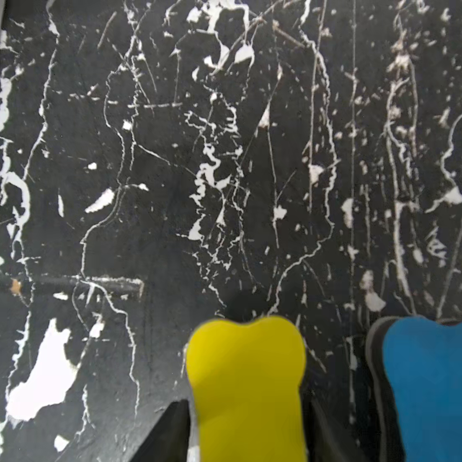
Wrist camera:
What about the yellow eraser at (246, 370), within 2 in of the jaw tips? yes
